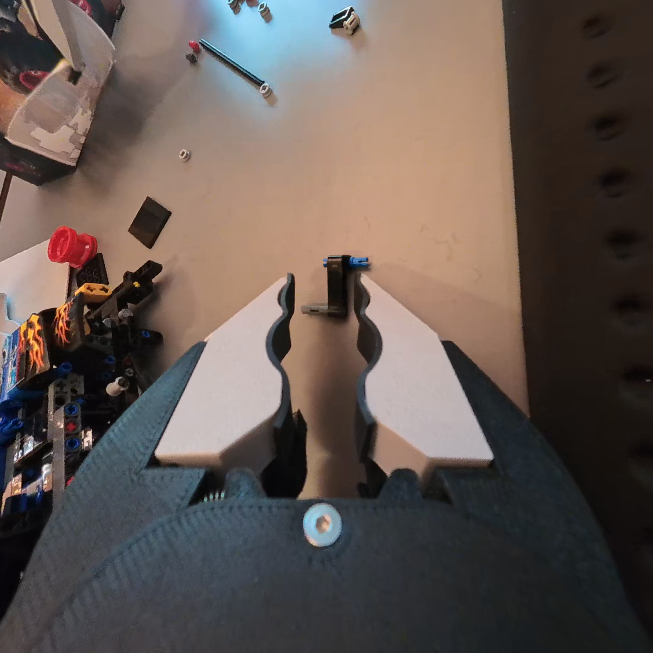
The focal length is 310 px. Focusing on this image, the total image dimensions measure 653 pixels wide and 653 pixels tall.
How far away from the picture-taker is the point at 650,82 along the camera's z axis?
0.101 m

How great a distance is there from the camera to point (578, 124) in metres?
0.110

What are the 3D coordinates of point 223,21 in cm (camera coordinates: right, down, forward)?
(-8.2, -24.5, 23.3)

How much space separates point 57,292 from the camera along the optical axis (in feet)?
0.869

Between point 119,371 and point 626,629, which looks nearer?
point 626,629

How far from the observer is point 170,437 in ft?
0.222

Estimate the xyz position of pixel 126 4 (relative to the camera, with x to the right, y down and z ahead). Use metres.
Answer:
(-0.209, -0.337, 0.302)

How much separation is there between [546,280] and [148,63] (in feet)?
1.198

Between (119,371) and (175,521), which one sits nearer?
(175,521)

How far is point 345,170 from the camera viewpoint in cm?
16.9

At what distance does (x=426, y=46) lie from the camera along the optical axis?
0.158 metres

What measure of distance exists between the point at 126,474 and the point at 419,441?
0.059 metres

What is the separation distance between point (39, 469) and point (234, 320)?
13.2cm

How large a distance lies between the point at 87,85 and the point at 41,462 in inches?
9.93

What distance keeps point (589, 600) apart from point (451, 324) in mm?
100

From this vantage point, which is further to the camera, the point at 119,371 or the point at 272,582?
the point at 119,371

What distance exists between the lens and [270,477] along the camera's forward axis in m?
0.153

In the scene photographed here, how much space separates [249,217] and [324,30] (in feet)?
0.429

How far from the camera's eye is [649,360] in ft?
0.309

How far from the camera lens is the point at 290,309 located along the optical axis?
12.6cm

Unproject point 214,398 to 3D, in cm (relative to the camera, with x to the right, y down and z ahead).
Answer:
(-2.8, 1.7, 7.6)
